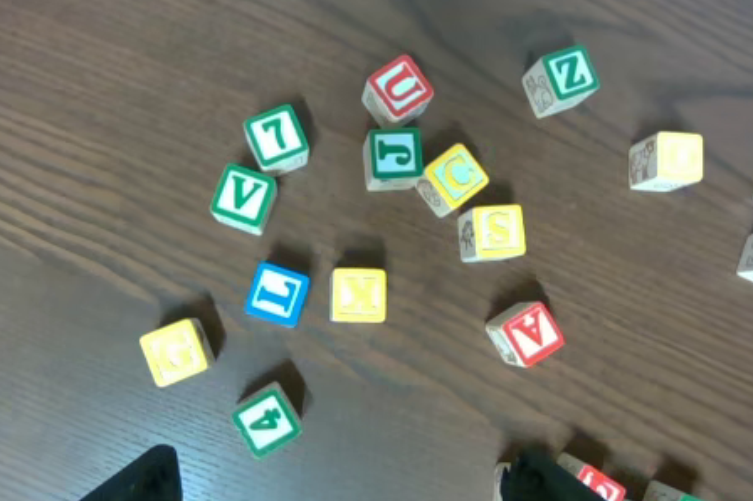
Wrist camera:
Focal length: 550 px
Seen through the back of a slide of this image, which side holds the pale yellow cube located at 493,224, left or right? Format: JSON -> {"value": "left"}
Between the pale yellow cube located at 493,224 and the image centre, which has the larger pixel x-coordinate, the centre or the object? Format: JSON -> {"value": "the object"}
